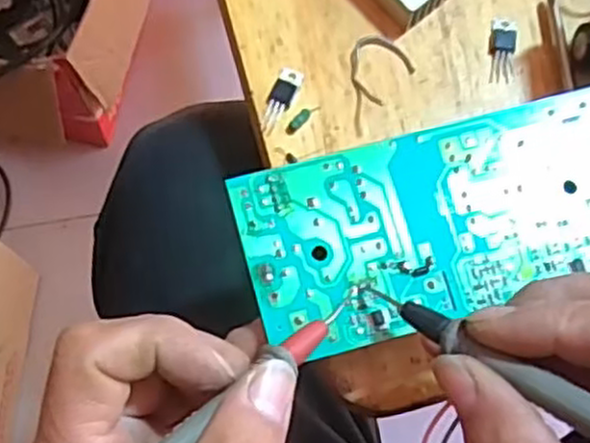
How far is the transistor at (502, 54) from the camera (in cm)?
32.8
